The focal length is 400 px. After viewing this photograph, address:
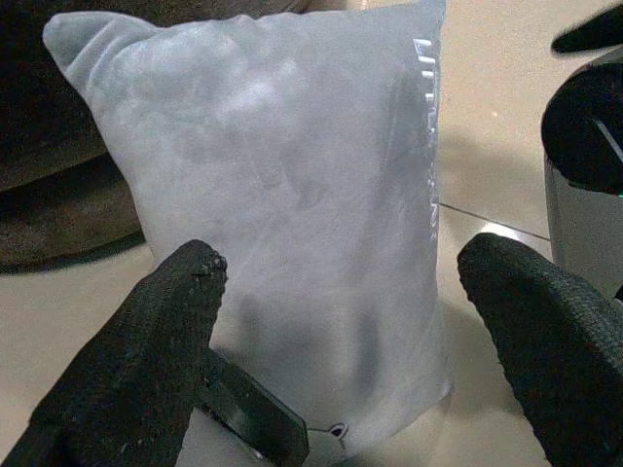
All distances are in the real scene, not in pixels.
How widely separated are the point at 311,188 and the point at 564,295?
6.64 inches

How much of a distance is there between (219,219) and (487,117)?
561mm

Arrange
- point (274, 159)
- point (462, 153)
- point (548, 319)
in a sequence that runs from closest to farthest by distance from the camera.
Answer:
1. point (548, 319)
2. point (274, 159)
3. point (462, 153)

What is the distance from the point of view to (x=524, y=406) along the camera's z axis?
0.264 ft

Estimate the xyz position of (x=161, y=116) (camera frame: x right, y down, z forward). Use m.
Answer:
(-0.084, -0.066, 0.210)

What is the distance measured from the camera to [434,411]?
0.46 meters

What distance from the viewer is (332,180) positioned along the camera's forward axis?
23.0 cm

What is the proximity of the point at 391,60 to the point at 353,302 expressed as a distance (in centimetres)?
16.3

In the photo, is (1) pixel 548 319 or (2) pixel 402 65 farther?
(2) pixel 402 65

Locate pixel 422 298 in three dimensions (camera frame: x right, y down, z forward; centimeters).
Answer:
(8.6, 4.9, 32.0)

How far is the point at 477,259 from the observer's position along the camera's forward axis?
0.10 metres

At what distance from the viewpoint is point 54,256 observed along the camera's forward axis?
0.43 m

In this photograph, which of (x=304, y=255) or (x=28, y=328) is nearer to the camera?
(x=304, y=255)

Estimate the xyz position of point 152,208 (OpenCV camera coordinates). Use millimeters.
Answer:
(-93, -17, 222)

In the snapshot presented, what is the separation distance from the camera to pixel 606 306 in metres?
0.07

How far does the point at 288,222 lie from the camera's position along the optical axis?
8.76 inches

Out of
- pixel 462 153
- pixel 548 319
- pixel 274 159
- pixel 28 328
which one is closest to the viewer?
pixel 548 319

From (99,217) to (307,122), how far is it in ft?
0.95

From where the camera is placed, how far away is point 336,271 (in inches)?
9.89

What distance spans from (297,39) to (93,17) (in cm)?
11.0

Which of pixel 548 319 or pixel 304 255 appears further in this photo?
pixel 304 255

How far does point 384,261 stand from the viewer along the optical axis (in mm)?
273

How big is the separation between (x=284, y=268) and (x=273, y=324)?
0.04m
